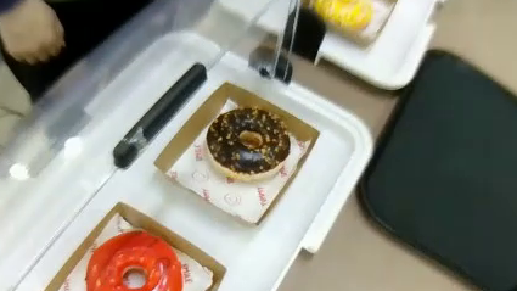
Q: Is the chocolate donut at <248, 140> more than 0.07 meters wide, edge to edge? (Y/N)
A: Y
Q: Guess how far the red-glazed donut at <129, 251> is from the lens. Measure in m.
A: ~0.401 meters
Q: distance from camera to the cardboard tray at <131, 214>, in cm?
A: ~43.5 centimeters
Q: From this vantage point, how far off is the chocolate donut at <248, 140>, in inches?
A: ~19.4 inches
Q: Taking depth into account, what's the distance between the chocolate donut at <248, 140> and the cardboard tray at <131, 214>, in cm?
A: ~15.5 centimeters
